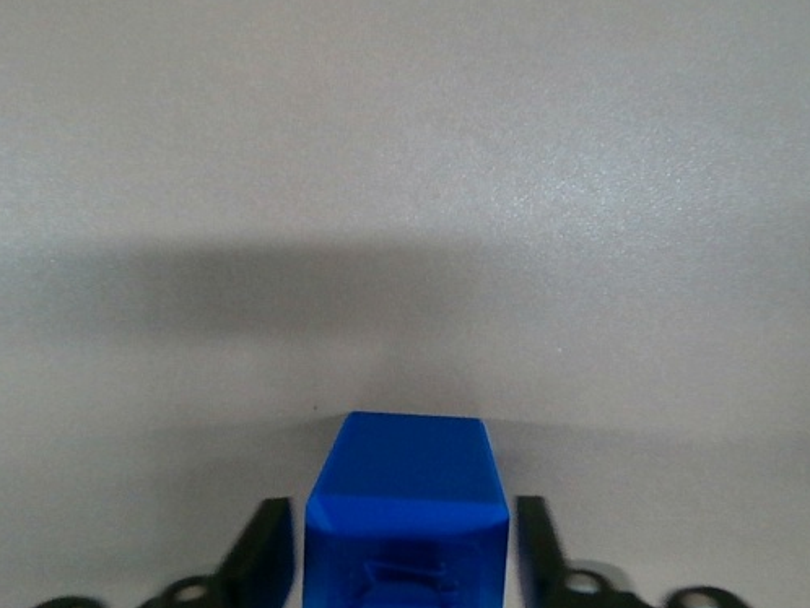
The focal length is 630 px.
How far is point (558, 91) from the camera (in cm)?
19.9
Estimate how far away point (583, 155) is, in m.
0.20
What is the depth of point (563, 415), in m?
0.21
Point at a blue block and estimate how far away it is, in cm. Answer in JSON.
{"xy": [405, 506], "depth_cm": 13.9}
